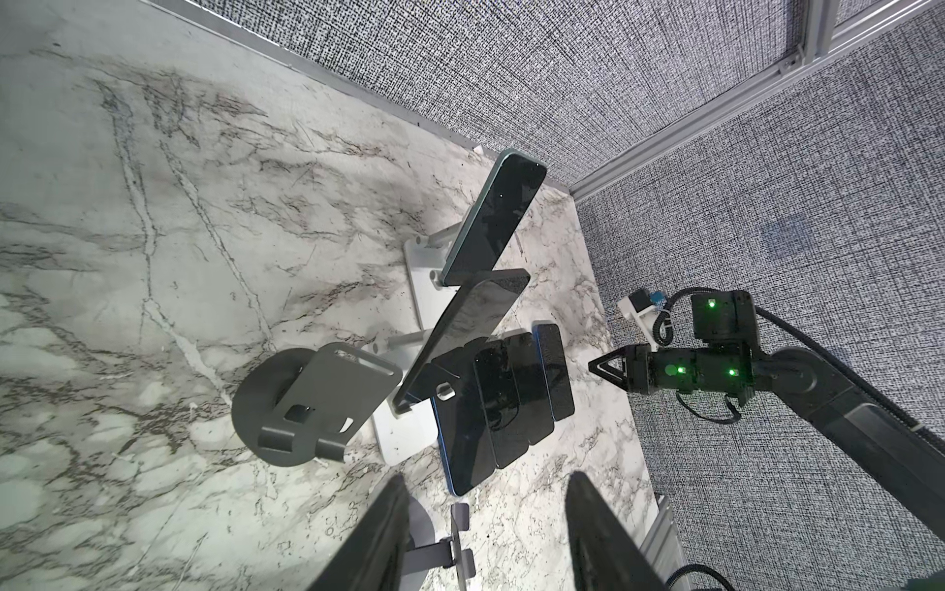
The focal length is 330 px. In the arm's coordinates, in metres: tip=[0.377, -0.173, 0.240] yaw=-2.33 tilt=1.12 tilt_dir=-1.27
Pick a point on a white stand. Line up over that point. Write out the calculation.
White stand: pixel (408, 432)
Going straight down, the gripper lands at: (255, 482)
Error right in the picture ≈ 0.121 m
Error up in the picture ≈ 0.039 m
Picture right, in the arm's axes = (cos(yaw), sin(yaw)) = (cos(-2.33), sin(-2.33)) = (-0.688, -0.725)
Picture up, in the arm's axes = (-sin(yaw), cos(yaw)) = (0.725, -0.688)
Move = error right × picture right + error up × picture up = 0.121 × (-0.688, -0.725) + 0.039 × (0.725, -0.688) = (-0.055, -0.115) m
New position = tip + move = (0.377, -0.173) + (-0.055, -0.115) = (0.322, -0.288) m
Distance to move = √((-0.055)² + (-0.115)²) = 0.127 m
Lined up before the move (within 0.02 m)? 0.127 ≥ 0.02, so no
